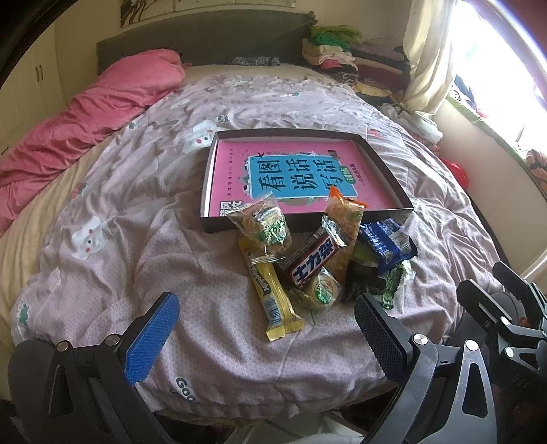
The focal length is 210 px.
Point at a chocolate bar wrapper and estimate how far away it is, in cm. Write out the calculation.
Location: (306, 261)
Opposite edges: (285, 277), (339, 227)
Apparent size = sqrt((339 - 285)^2 + (277 - 227)^2) = 74 px
Actual size ≈ 7.7 cm
Distance = focal length * actual size / apparent size = 210 * 7.7 / 74 = 21.9 cm
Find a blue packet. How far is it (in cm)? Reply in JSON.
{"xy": [394, 247], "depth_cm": 20.5}
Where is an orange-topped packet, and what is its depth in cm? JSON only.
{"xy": [346, 211], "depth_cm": 22.1}
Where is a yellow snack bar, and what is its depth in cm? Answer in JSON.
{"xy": [285, 321], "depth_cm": 18.9}
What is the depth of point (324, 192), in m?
0.307
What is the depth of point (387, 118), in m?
0.630
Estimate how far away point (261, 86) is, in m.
0.702
